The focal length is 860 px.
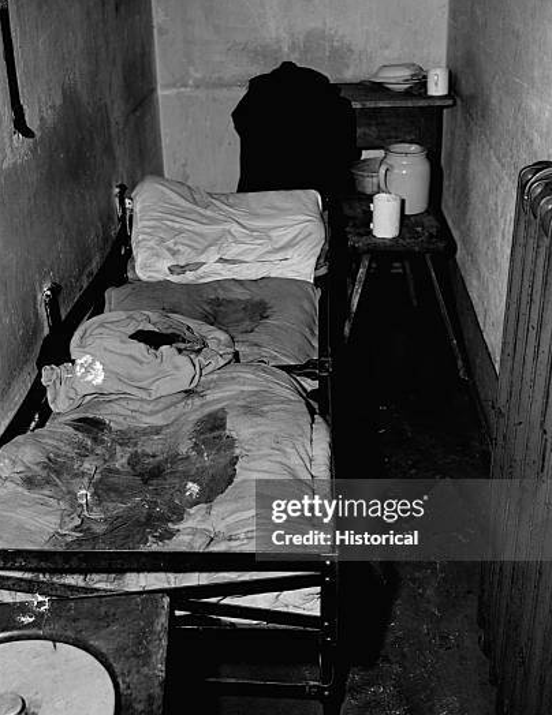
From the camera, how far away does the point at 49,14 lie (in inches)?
116

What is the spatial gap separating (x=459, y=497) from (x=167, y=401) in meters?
1.18

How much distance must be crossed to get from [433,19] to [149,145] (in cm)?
160

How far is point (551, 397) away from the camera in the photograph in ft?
5.31

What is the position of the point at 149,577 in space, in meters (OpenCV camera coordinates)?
(-0.28, 0.49, 1.91)

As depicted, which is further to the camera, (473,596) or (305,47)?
(305,47)

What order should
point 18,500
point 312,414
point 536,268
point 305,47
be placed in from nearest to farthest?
point 536,268 → point 18,500 → point 312,414 → point 305,47

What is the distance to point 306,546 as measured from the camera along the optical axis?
1969mm

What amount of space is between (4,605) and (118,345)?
122 cm

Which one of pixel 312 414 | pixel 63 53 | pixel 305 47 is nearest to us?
pixel 312 414

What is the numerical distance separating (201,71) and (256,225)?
1511mm

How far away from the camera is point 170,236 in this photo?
3.44 meters

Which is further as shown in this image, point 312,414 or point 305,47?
point 305,47

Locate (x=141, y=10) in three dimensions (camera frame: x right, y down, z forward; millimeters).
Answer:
(-659, -1701, 4251)

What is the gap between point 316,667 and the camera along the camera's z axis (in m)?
2.38

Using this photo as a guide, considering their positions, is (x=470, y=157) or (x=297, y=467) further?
(x=470, y=157)

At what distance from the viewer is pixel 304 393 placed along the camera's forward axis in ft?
8.59

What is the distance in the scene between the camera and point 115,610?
1397 millimetres

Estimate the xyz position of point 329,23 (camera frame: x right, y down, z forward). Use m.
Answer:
(0.28, -1.73, 4.49)

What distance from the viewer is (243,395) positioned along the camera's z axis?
97.3 inches

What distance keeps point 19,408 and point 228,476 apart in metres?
0.75

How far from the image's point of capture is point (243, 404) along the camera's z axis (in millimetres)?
2427

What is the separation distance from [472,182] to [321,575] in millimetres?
2462
